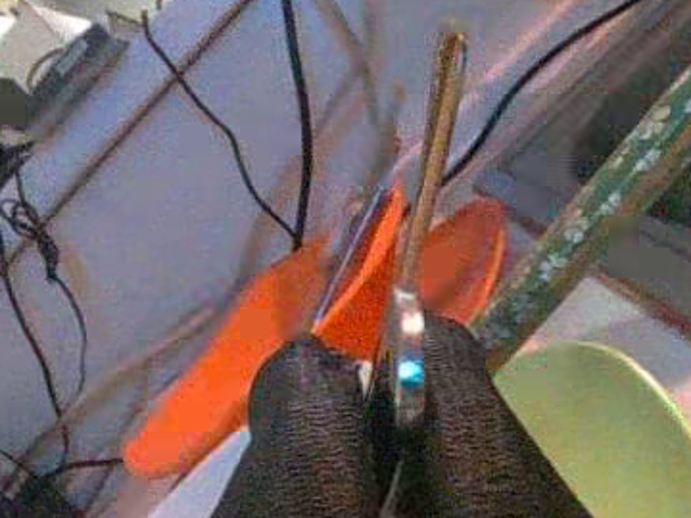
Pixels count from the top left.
Range to the green-patterned chopstick at (630, 175)?
Answer:
9.9 centimeters.
How far is the green-patterned chopstick at (630, 175) located from point (667, 41)?
Answer:
42.0 centimeters.
Ranking point (667, 41) and point (411, 415) by distance from the camera, which comes out farther?
Answer:
Point (667, 41).
What's the camera depth reading for point (609, 447)?
Answer:
19.7 centimeters.
Farther one, point (523, 330) or point (323, 208)?
Answer:
Point (323, 208).
What's the depth to point (79, 304)?
Answer:
58.7 centimeters.
What is the distance between the camera and point (296, 325)?
Answer:
41.5 centimeters.
